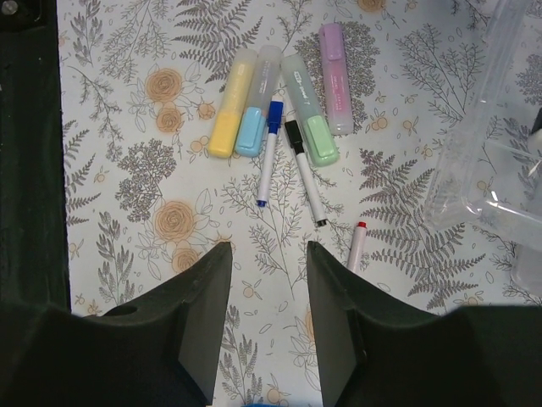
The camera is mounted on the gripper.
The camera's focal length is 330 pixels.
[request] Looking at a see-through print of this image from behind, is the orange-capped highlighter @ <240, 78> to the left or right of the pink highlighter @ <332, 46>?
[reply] Right
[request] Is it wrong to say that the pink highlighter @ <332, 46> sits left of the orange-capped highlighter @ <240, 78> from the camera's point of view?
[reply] Yes
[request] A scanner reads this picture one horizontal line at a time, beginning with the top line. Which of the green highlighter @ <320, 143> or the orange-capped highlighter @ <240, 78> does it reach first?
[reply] The orange-capped highlighter
